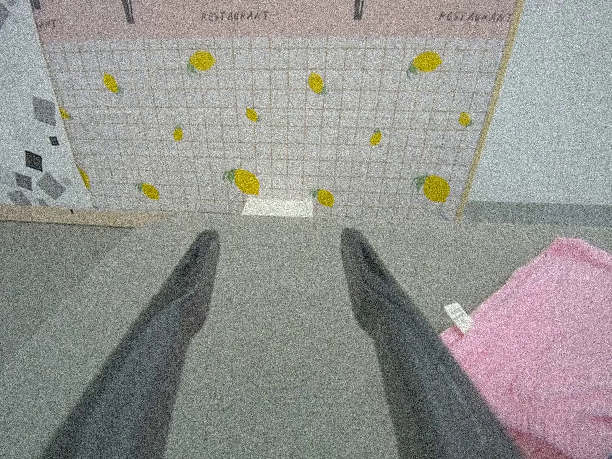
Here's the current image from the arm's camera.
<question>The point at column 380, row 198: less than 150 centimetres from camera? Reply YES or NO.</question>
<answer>YES</answer>
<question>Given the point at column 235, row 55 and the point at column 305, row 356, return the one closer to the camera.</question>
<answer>point at column 305, row 356</answer>
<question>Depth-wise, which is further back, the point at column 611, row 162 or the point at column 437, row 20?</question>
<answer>point at column 611, row 162</answer>
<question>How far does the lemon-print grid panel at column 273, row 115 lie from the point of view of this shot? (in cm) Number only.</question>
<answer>88.5</answer>
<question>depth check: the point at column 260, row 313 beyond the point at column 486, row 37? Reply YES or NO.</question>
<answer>NO</answer>
